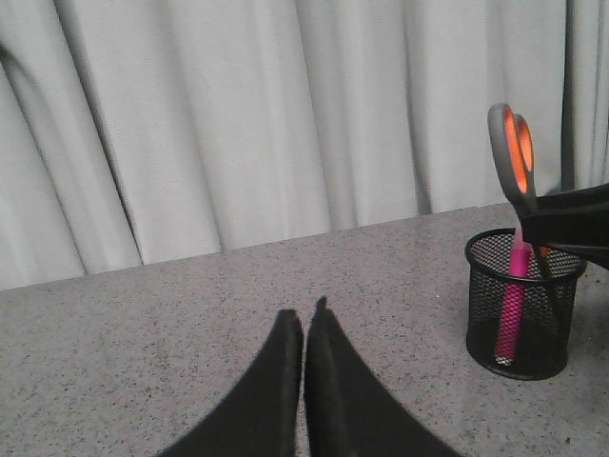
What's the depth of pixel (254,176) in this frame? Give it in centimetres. I'd say 63.7 centimetres.
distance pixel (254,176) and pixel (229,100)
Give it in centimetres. approx 10.5 centimetres
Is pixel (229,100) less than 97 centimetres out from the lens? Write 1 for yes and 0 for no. 1
